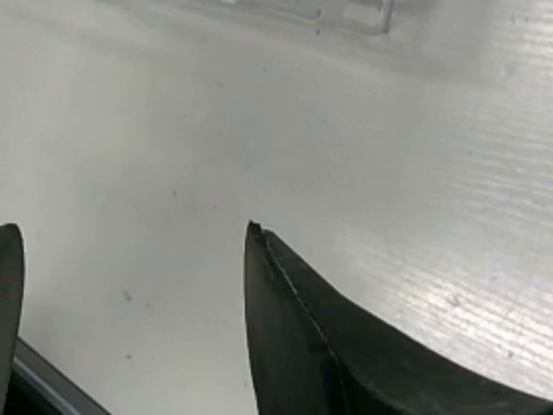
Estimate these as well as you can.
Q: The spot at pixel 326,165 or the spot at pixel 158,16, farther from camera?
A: The spot at pixel 158,16.
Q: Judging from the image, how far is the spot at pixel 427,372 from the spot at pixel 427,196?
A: 30.8 cm.
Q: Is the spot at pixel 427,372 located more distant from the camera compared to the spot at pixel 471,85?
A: Nope.
